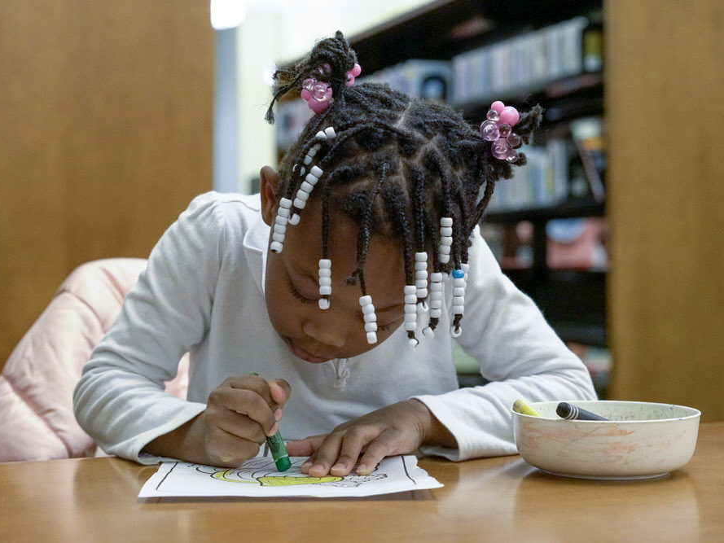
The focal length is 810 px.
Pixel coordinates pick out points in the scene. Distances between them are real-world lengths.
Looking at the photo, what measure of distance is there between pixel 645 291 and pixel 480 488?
1.94m

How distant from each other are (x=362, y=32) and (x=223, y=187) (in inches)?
78.1

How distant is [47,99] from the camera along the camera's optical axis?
1.72m

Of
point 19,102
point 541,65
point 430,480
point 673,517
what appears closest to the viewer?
point 673,517

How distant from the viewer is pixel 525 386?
968mm

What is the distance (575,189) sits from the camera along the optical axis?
2901 mm

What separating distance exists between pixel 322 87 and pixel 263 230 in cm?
28

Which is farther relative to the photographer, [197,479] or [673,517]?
[197,479]

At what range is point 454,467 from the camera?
2.62 ft

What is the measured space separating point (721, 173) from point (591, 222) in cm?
60

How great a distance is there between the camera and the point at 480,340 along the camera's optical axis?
1085 millimetres

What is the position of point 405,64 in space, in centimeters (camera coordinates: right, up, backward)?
(19, 91, -357)

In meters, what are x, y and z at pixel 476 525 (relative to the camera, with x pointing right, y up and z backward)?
(0.08, -0.18, -0.58)

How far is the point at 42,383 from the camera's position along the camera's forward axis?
1.41 metres

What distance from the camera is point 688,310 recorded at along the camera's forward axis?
8.21 ft

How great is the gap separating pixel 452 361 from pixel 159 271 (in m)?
0.42

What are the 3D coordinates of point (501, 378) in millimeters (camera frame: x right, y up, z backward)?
(184, -141, -1078)

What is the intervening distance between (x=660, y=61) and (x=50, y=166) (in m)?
1.79

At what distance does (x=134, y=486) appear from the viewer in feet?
2.31

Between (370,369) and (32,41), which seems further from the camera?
(32,41)

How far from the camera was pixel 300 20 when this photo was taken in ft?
17.6

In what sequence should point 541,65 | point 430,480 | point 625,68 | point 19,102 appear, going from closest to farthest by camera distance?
point 430,480
point 19,102
point 625,68
point 541,65

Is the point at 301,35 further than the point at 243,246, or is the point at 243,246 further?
the point at 301,35
